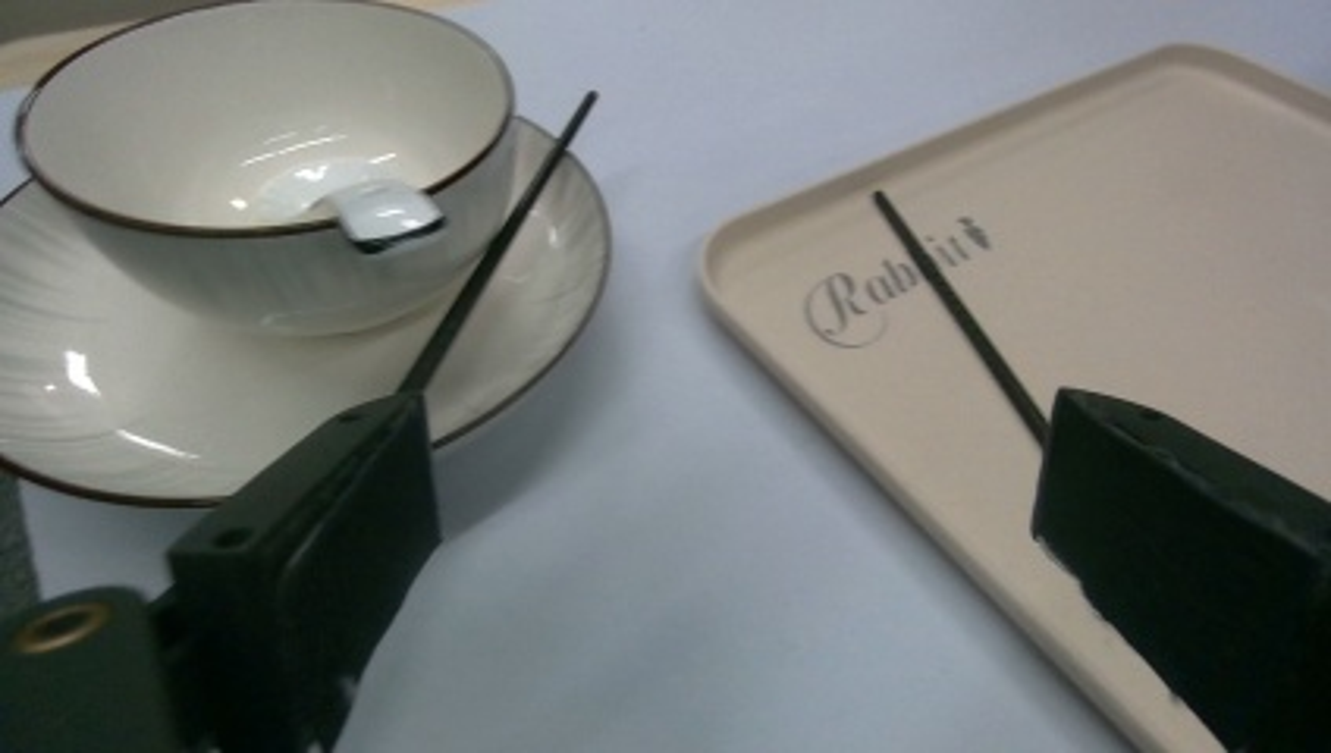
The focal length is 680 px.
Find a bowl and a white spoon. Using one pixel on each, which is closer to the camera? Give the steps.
Bowl: pixel (268, 142), depth ≈ 21.5 cm
White spoon: pixel (378, 211), depth ≈ 13.2 cm
Compare the depths: 13.2 < 21.5
Closer to the camera: white spoon
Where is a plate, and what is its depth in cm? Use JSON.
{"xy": [98, 412], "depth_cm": 18.5}
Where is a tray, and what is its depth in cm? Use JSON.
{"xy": [754, 299], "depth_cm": 24.4}
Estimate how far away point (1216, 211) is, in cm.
30.3
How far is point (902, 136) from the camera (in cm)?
32.3
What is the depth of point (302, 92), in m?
0.214
